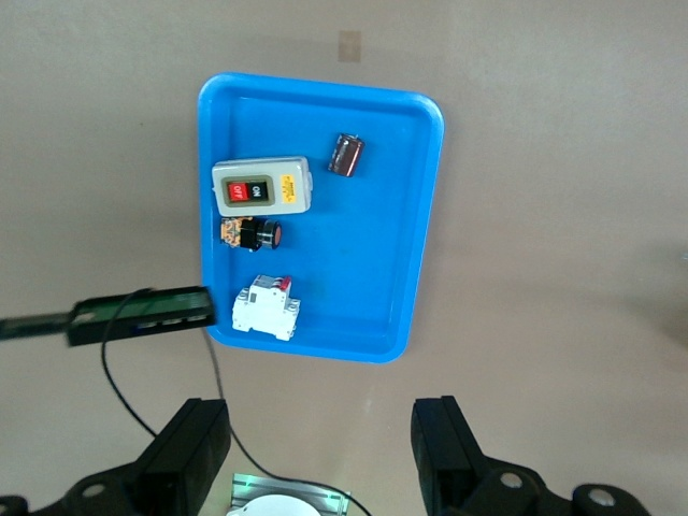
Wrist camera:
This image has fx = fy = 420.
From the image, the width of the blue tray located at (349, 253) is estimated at 26 centimetres.
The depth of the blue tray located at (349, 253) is 52 centimetres.
